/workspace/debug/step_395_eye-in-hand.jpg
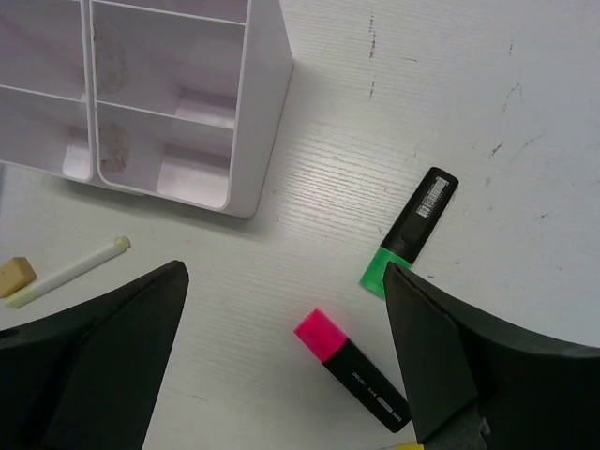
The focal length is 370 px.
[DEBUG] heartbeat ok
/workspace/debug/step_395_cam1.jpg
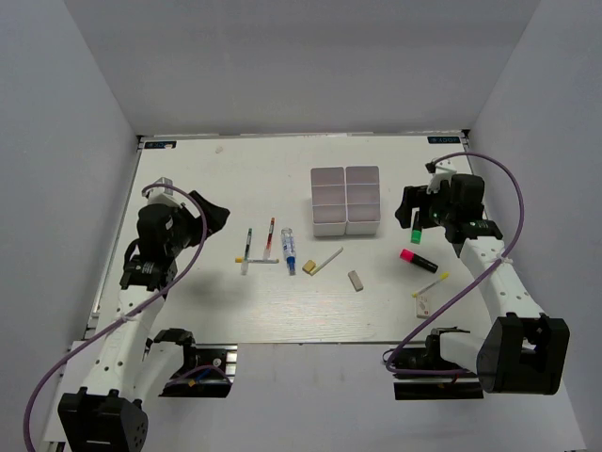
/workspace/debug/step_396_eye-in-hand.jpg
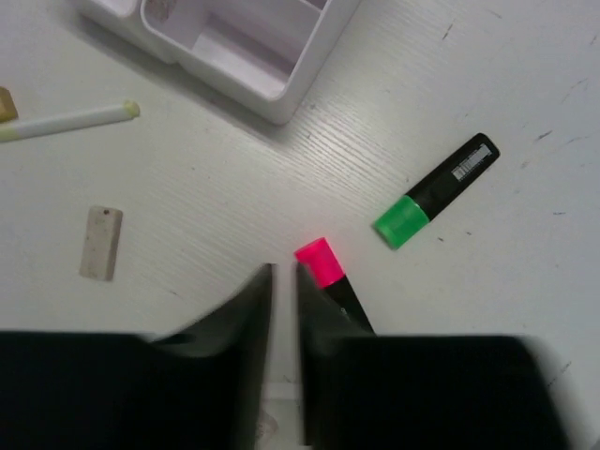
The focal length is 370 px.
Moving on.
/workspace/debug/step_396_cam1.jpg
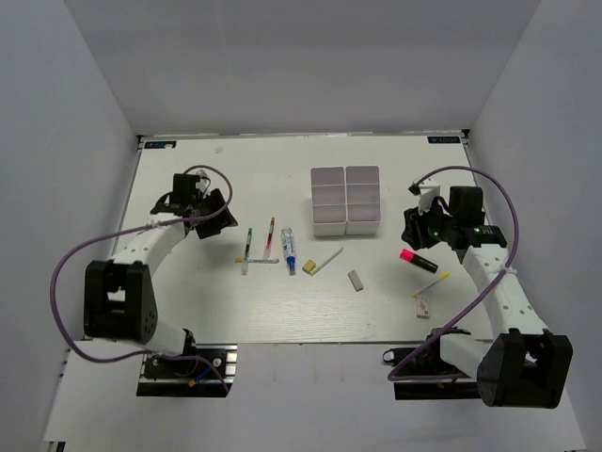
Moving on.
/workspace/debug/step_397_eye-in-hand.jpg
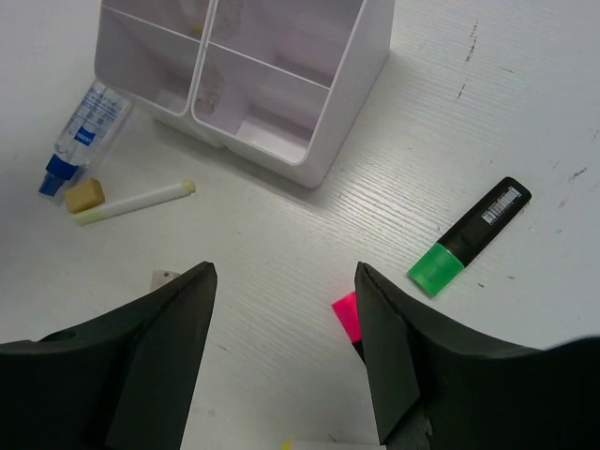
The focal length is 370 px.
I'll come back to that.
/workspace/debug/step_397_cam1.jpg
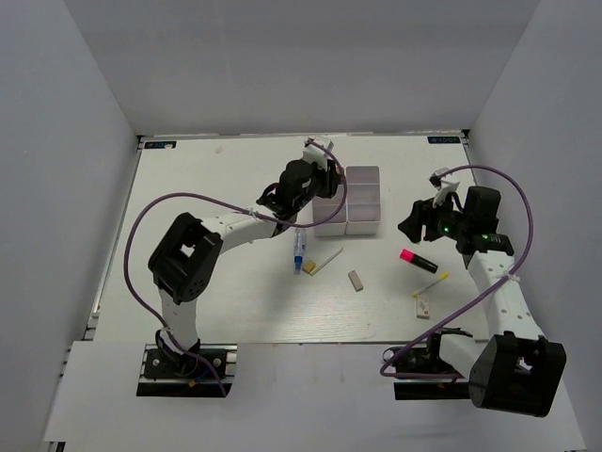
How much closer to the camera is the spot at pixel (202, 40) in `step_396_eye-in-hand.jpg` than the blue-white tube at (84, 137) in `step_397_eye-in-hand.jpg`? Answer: 6.4 cm.
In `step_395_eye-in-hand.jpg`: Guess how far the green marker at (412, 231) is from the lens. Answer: ~26.9 cm.
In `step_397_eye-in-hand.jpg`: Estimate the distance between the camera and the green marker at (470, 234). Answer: ~26.6 cm.
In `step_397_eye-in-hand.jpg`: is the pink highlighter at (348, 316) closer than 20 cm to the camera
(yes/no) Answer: No.
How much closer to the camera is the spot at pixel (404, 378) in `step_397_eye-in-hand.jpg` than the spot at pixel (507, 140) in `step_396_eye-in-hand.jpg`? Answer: 19.2 cm.
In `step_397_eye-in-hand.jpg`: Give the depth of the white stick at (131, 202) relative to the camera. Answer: ~34.0 cm.
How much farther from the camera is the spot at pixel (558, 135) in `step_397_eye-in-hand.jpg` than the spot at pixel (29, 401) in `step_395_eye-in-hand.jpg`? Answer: 21.2 cm.
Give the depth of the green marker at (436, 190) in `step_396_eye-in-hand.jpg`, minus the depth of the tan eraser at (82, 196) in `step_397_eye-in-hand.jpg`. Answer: -7.6 cm.
